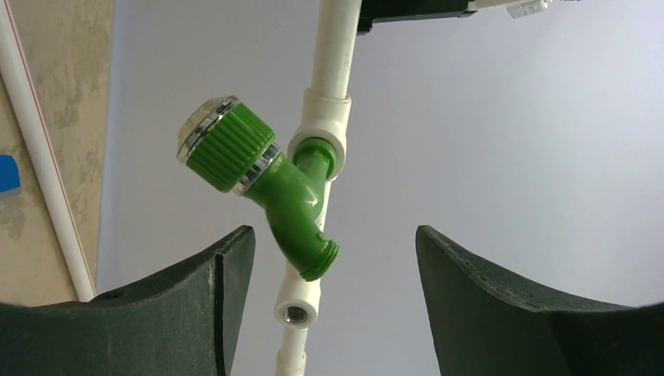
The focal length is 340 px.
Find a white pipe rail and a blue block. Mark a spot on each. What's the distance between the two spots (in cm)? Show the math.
White pipe rail: at (326, 103), depth ≈ 22.7 cm
Blue block: at (10, 178), depth ≈ 40.1 cm
Difference in the image plane ≈ 38.5 cm
Depth difference = 40.1 − 22.7 = 17.4 cm
Straight-line distance = √(difference in the image plane² + depth difference²) = √(38.5² + 17.4²) = 42.2 cm
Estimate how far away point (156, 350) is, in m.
0.069
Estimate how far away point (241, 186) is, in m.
0.146
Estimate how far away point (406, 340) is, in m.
0.707
